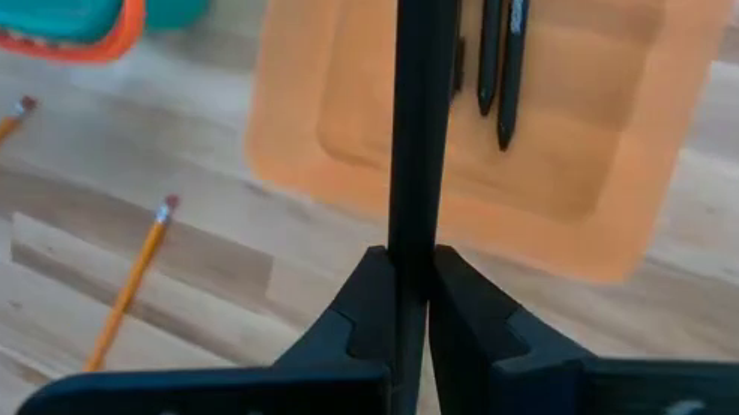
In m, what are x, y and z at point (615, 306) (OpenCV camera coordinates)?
(0.137, 0.055, 0.273)

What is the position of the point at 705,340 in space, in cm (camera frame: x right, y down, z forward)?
(18.1, 7.2, 26.4)

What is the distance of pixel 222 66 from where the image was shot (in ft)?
1.01

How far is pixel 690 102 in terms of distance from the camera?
243 mm

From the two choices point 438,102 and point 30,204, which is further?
point 30,204

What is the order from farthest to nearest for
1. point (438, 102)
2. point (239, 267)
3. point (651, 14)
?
point (239, 267) > point (651, 14) > point (438, 102)

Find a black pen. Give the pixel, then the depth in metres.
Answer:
(414, 66), 0.087 metres

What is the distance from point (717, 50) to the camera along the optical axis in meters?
0.23

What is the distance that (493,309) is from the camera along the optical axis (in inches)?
3.01

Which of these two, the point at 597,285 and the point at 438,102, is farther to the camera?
the point at 597,285

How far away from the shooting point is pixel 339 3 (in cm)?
28.1

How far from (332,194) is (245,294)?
97 millimetres

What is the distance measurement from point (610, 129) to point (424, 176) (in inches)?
7.84

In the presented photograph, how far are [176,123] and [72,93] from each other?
9.3cm

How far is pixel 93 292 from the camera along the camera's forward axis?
0.38 metres

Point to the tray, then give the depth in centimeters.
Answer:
(583, 186), 26.5 centimeters

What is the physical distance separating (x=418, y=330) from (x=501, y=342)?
0.100 ft

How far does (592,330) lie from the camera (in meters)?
0.28

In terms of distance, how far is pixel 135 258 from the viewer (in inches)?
14.13
